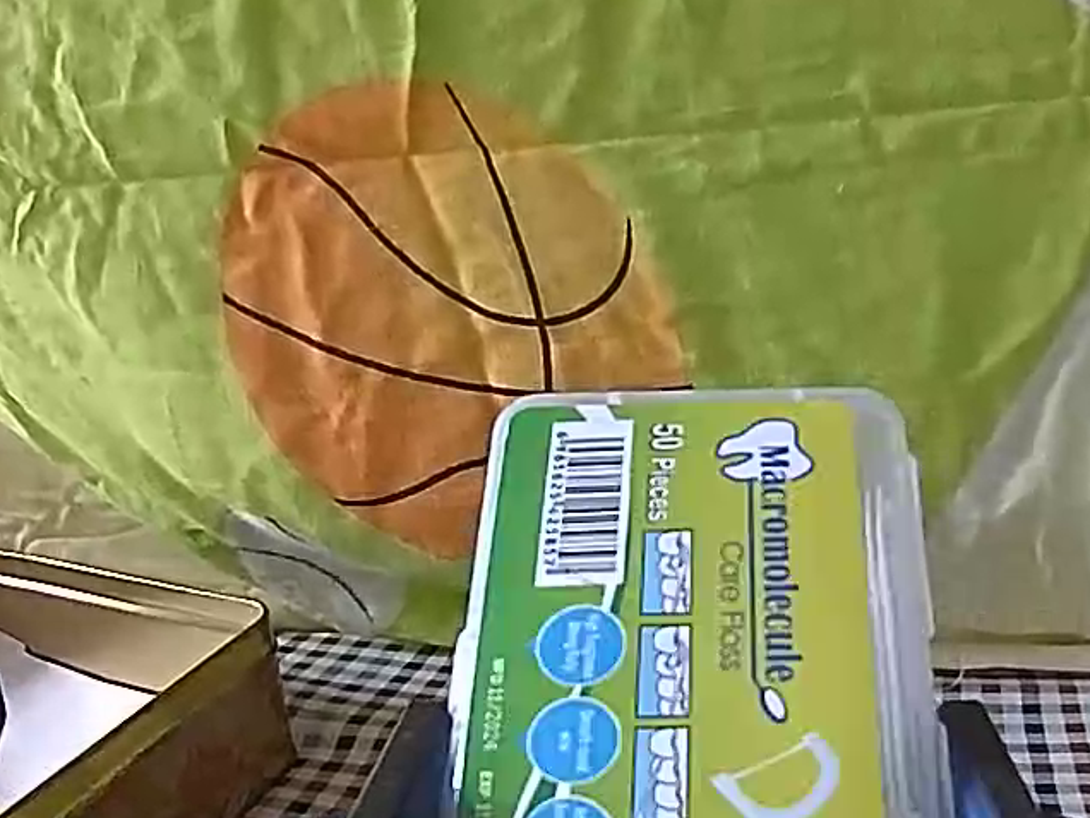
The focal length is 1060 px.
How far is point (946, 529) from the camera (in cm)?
32.8
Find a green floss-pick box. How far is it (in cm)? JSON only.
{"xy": [698, 815], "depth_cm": 9.7}
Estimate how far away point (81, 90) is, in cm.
30.0
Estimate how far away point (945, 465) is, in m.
0.322
